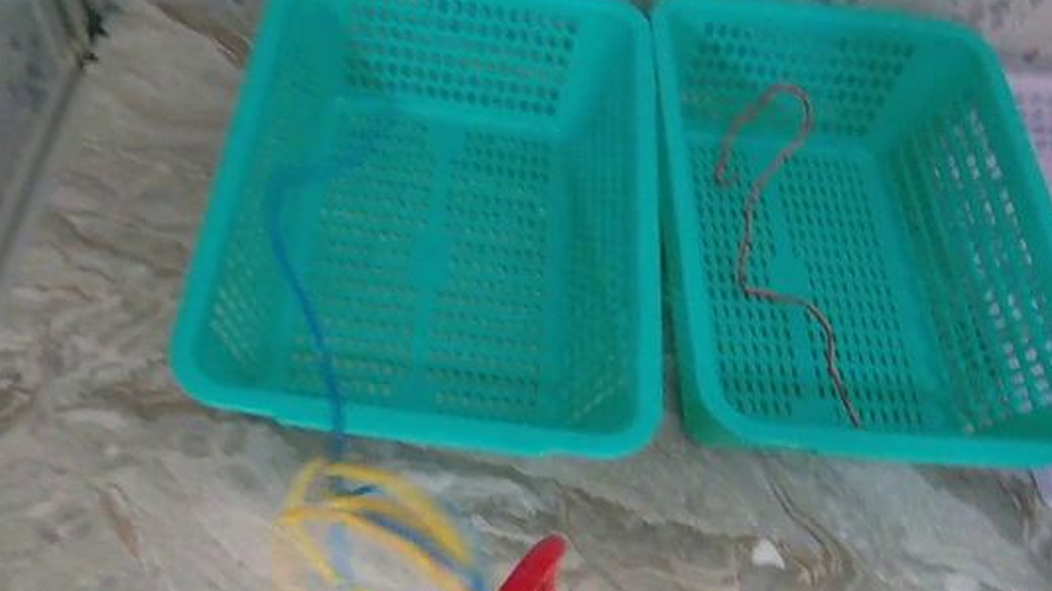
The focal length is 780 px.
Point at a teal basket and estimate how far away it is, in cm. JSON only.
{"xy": [458, 119], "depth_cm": 61.5}
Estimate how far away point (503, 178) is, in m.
0.599
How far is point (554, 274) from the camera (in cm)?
56.5
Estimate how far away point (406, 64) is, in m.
0.590
